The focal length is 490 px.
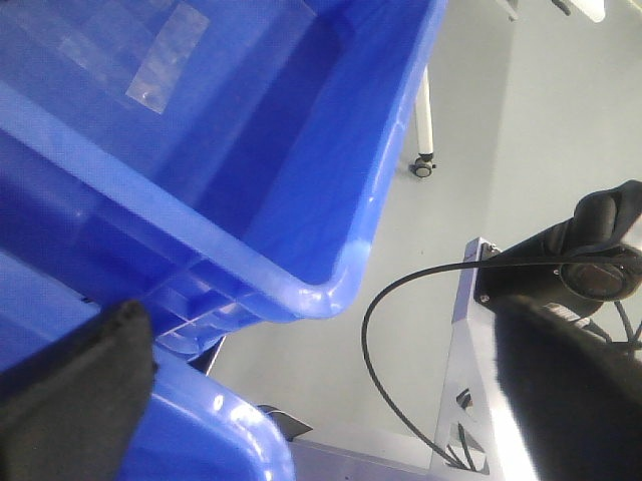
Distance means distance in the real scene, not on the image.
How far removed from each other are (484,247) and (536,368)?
483 mm

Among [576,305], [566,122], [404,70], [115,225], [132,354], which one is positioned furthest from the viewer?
[566,122]

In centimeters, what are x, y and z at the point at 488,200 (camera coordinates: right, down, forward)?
(53.5, -5.6, 159.1)

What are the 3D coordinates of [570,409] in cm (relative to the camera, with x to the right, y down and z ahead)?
(4.1, 3.1, 8.1)

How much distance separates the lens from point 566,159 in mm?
1926

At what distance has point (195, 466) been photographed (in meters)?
0.19

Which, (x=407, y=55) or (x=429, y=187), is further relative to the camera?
(x=429, y=187)

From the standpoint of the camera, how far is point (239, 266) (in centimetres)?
19.7

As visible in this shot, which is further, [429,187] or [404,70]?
[429,187]

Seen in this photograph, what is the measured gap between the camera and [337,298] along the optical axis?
0.22 metres

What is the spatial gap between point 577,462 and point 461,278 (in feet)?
1.57

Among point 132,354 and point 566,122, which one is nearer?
point 132,354

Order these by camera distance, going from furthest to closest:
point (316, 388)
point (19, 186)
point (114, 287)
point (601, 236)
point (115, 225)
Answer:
point (316, 388) > point (601, 236) > point (114, 287) > point (115, 225) > point (19, 186)

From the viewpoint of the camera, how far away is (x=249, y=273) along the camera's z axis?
0.651ft

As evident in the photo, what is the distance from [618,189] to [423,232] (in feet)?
3.17

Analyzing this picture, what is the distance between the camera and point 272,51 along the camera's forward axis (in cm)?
49.6

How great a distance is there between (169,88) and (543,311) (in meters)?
0.38

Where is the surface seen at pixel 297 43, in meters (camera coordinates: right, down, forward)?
(-0.026, -0.184, 0.520)

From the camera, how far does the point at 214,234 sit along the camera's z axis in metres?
0.20

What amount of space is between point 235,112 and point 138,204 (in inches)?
10.74

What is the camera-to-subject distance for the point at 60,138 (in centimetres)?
17.5

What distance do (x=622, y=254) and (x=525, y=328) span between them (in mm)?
359

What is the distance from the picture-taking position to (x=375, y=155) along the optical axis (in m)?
0.28
